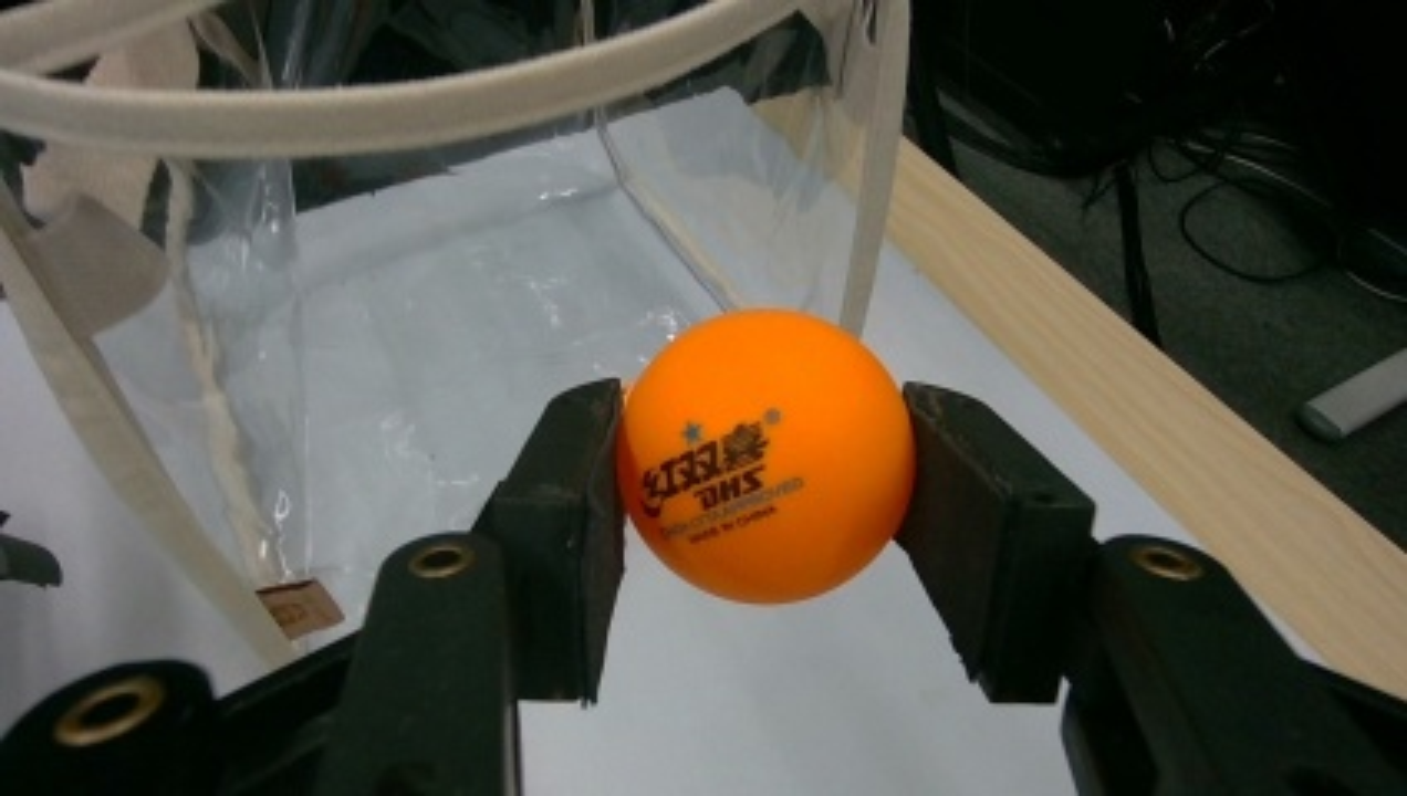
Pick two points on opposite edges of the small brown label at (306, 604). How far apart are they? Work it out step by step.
Actual size ≈ 1.9 cm
Edges: (274, 616), (330, 596)
Size in the image = √((330 − 274)² + (616 − 596)²) = 59 px
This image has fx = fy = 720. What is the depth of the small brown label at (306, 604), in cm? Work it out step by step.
Depth = focal length × actual size / size in the image = 720 × 1.9 / 59 = 23.2 cm
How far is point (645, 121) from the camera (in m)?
0.47
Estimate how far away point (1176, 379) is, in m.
0.39
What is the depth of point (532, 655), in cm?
7.1
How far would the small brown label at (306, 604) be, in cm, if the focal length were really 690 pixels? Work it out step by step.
Depth = focal length × actual size / size in the image = 690 × 1.9 / 59 = 22.2 cm
